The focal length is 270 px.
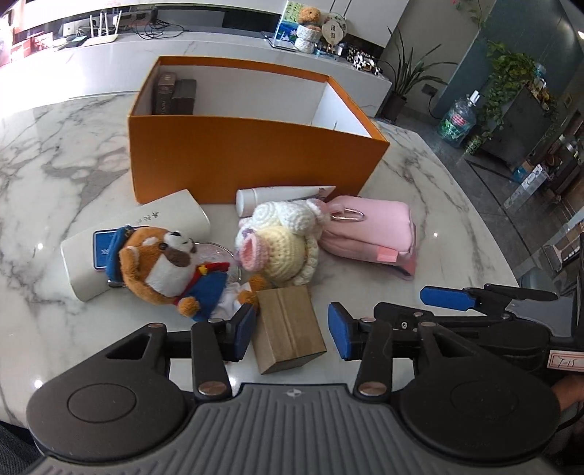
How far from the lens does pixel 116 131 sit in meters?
0.35

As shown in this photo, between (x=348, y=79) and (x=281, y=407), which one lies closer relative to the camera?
(x=281, y=407)

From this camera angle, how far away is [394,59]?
1.58m

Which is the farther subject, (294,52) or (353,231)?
(294,52)

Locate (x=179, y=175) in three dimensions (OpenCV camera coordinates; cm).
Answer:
(-12.2, -7.3, 27.0)

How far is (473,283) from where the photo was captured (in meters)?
0.39

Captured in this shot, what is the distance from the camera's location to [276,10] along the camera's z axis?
3.908 ft

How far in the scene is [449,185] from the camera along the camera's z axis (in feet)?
1.88

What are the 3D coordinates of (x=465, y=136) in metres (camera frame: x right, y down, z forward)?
(1.562, -0.966, 1.976)

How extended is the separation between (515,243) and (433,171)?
1553 millimetres

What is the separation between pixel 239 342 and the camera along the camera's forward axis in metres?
0.10

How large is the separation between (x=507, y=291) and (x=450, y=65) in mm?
2426

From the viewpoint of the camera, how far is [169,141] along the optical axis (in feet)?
0.76

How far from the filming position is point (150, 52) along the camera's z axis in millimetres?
1007

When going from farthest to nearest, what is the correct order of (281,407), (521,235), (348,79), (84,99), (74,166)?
(521,235)
(348,79)
(84,99)
(74,166)
(281,407)

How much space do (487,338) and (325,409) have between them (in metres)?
0.11

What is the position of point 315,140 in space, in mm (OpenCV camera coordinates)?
(24, -111, 281)

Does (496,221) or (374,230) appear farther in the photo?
(496,221)

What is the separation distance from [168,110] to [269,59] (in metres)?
1.23

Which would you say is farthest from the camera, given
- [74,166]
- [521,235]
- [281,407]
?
[521,235]

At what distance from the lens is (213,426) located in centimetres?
4.6

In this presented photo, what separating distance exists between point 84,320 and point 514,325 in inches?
13.45

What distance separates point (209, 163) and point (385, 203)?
8.72 inches
